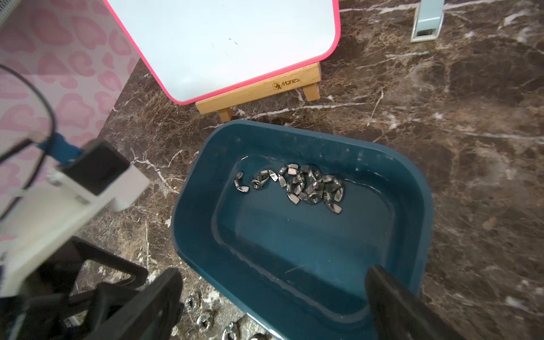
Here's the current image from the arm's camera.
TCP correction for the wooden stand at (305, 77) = Right 4.1 centimetres and up 7.9 centimetres
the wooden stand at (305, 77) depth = 23.6 centimetres
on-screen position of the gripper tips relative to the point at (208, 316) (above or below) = Above
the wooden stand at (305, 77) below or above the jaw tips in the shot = Above
